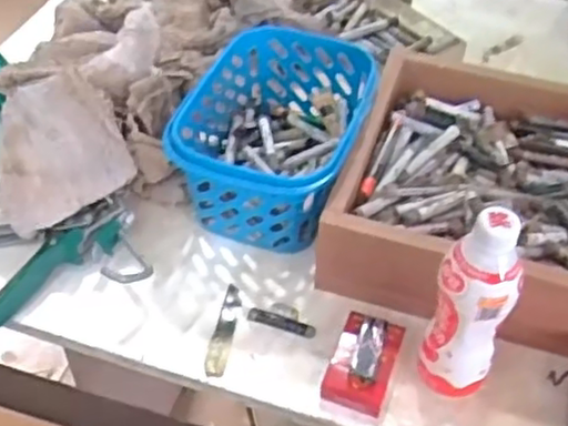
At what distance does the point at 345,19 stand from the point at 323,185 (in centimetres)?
40.8

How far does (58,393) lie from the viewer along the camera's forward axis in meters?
0.859

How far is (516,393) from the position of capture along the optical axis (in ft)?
2.256

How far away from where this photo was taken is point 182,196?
81.5 cm

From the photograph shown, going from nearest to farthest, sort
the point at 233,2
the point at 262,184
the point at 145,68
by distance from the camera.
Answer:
1. the point at 262,184
2. the point at 145,68
3. the point at 233,2

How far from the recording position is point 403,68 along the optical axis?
85.7 cm

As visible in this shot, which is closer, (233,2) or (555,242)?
(555,242)

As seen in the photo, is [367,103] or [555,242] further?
[367,103]

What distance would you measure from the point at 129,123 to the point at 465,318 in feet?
1.305

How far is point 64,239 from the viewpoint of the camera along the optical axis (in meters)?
0.763

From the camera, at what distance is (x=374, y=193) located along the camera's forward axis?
2.486 feet

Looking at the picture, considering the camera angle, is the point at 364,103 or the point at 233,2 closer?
the point at 364,103

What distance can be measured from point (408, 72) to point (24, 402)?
0.562m

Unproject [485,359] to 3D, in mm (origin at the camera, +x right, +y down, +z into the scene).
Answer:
(174, 127, 652)

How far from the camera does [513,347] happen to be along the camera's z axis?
0.714 m

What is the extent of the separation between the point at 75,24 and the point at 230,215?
1.288ft

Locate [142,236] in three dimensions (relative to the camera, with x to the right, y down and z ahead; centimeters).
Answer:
(-14.8, 2.5, 80.3)

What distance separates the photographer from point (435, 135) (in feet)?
2.665

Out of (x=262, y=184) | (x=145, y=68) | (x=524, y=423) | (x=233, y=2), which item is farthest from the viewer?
(x=233, y=2)

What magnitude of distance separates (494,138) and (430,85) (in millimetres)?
94

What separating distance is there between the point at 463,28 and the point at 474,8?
0.063m

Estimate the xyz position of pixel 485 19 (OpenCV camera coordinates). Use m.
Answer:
(0.290, -0.279, 1.089)

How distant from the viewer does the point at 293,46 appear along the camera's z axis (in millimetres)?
863
